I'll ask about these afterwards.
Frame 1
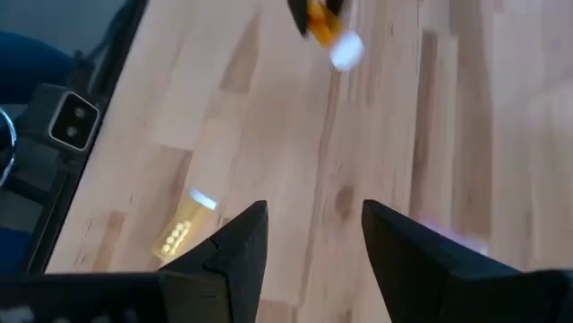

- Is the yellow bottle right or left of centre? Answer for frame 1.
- left
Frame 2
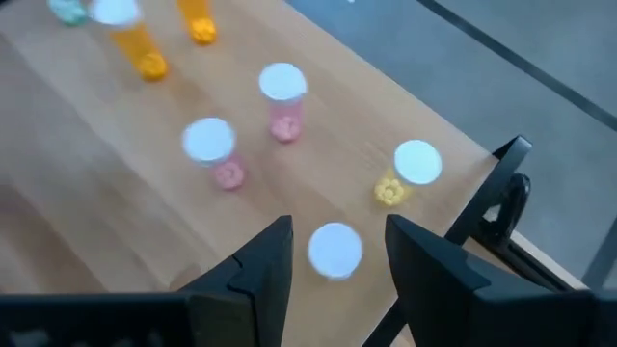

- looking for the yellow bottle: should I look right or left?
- left
